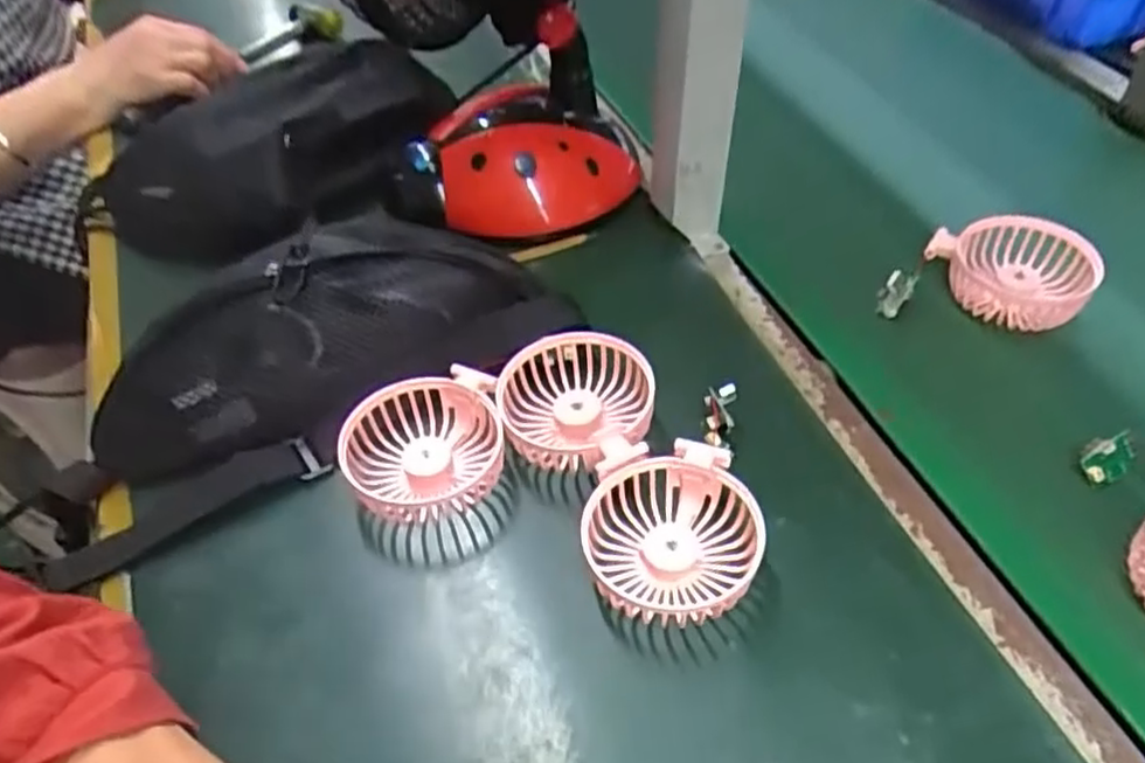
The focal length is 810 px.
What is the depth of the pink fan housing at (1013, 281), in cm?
54.2
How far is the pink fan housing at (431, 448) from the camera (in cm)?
46.3
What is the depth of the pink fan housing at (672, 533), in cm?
41.7
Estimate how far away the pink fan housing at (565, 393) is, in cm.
47.7
